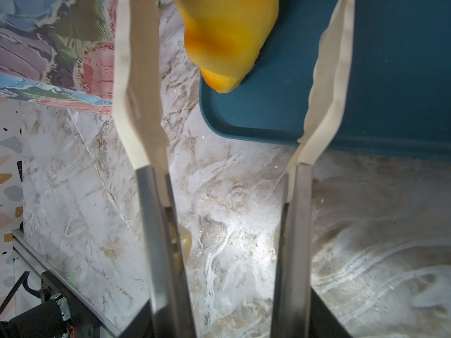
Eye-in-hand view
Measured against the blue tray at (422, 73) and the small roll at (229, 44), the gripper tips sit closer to the small roll.
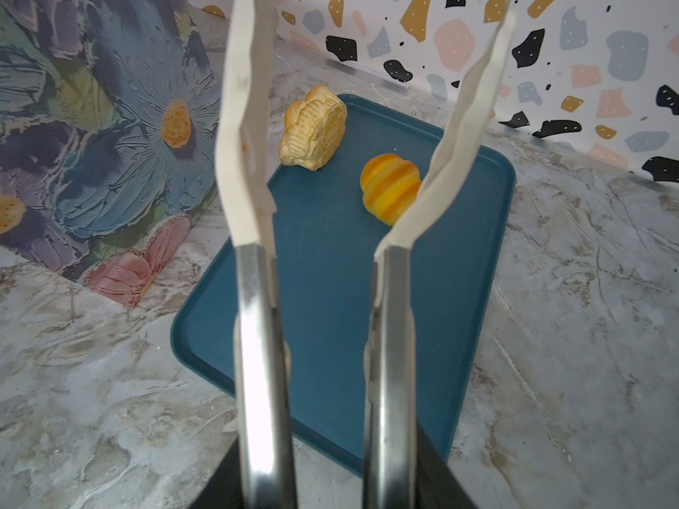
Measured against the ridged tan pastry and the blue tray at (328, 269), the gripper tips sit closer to the blue tray.
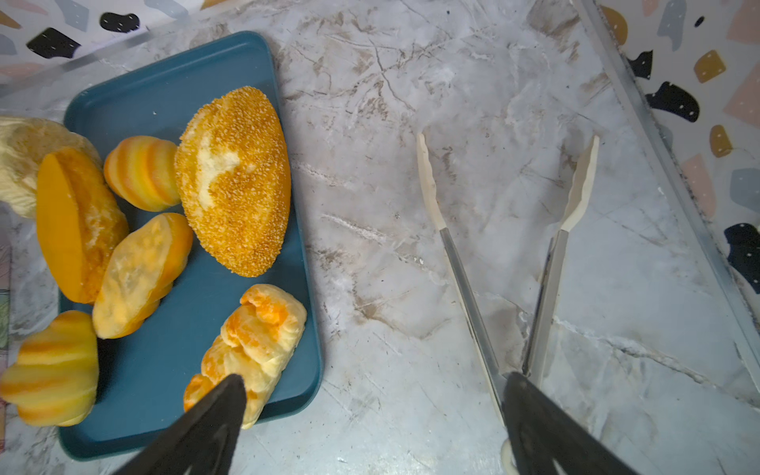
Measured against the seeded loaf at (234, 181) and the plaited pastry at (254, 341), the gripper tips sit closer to the plaited pastry.
